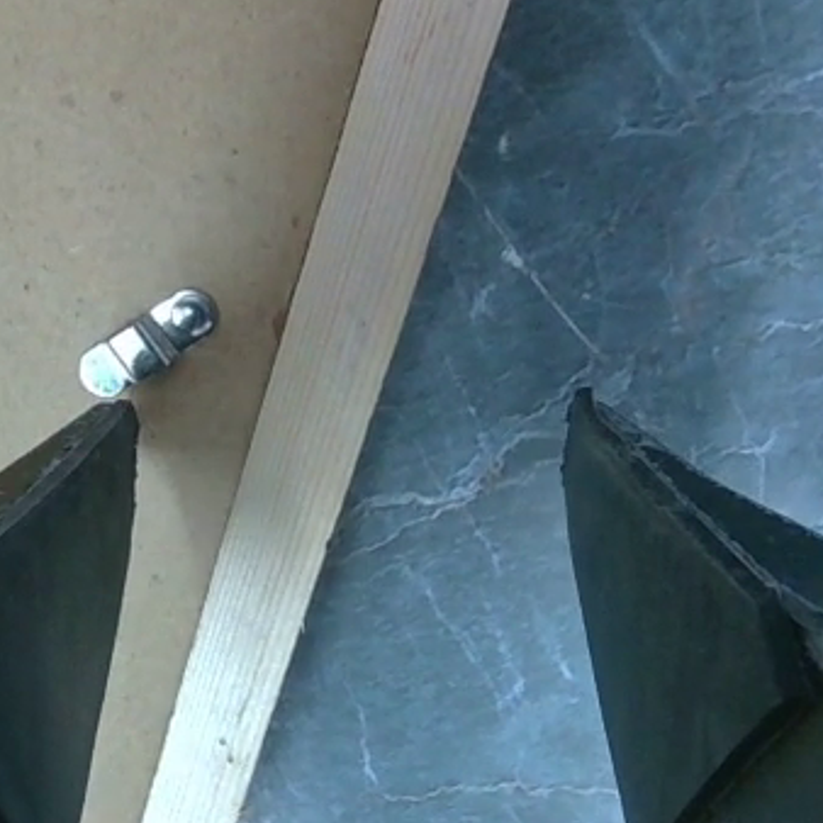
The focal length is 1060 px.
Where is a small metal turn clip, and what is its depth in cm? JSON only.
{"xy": [140, 351], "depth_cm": 16.0}
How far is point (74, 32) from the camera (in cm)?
15.0
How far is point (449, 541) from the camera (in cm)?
16.8
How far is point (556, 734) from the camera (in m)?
0.18
